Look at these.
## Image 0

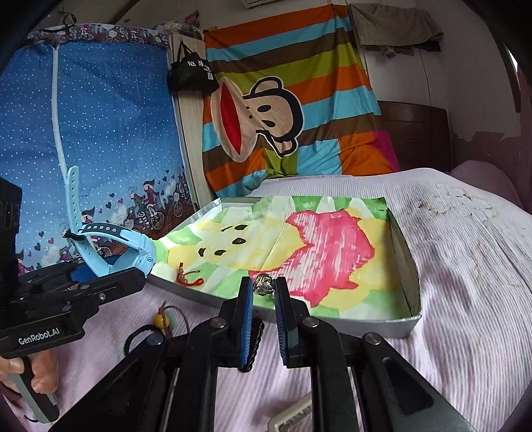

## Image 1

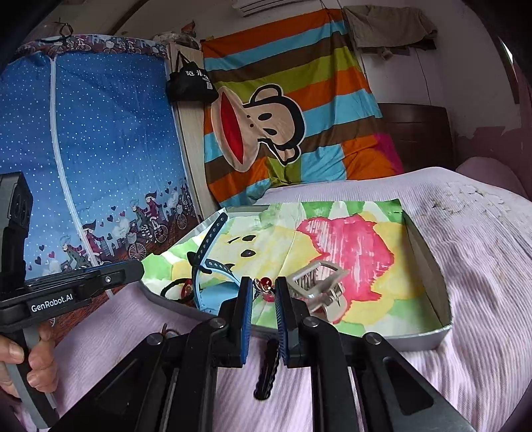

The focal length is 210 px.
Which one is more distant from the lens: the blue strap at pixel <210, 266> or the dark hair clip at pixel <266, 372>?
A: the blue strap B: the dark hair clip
A

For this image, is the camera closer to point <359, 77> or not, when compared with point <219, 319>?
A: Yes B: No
B

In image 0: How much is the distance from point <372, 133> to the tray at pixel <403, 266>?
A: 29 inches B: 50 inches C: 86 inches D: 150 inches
B

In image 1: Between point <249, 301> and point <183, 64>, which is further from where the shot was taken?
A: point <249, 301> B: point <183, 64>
B

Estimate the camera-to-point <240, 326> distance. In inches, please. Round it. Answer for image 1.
3 inches

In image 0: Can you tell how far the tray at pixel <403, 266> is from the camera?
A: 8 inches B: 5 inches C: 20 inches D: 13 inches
A

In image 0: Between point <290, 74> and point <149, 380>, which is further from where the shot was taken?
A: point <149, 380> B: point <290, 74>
B

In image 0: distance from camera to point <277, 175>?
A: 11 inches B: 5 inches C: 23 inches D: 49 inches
D

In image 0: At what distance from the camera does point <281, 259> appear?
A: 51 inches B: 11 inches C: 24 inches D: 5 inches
B

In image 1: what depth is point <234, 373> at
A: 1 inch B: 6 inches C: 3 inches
B

